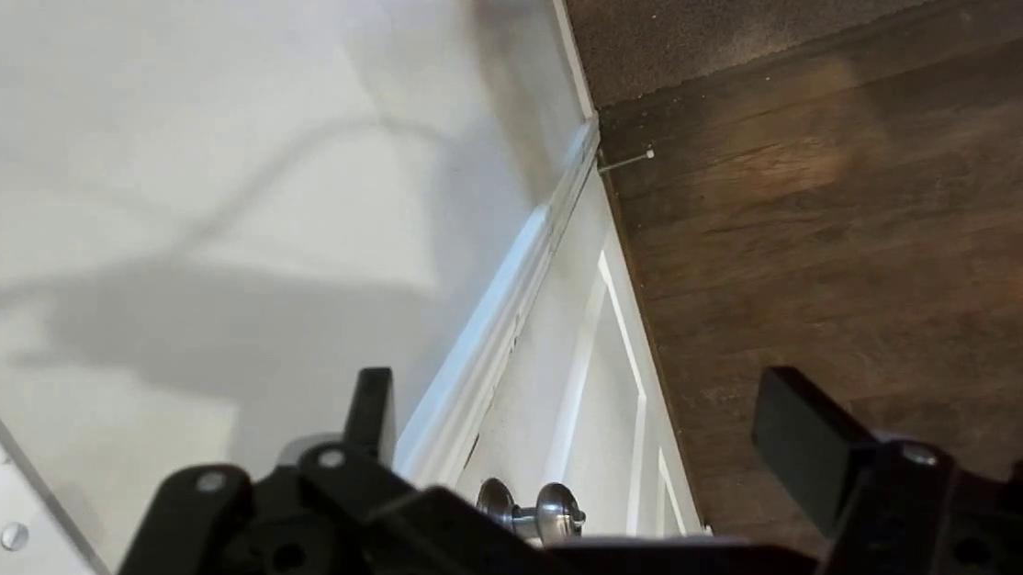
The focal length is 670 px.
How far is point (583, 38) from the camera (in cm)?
123.1
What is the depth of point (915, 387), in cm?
136.3
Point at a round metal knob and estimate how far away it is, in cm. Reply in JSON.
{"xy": [549, 522], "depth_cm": 46.3}
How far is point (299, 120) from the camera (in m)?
0.359
